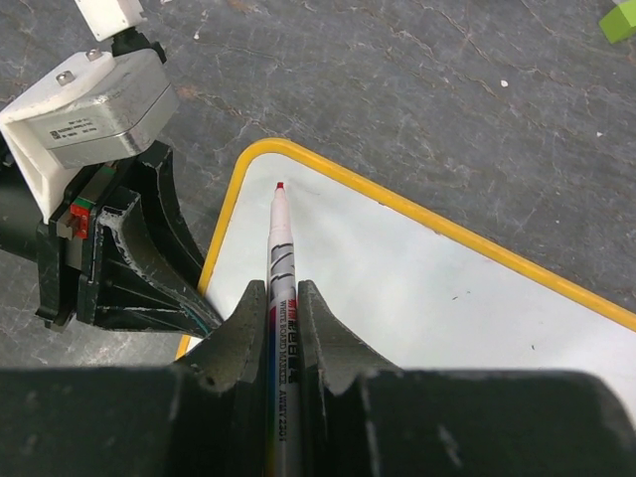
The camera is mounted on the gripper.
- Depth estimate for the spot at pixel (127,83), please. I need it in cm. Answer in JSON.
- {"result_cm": 14.1}
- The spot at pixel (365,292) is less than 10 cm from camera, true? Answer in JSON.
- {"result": false}
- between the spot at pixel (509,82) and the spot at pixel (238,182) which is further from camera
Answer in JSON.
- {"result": "spot at pixel (509,82)"}
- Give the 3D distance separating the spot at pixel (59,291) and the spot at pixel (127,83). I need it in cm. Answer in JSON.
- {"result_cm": 11.8}
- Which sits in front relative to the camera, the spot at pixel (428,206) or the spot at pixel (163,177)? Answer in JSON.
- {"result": "spot at pixel (163,177)"}
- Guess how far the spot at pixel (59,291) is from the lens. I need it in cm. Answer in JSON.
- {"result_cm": 20.3}
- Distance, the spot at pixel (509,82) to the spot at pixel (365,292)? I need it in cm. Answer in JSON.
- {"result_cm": 29.8}
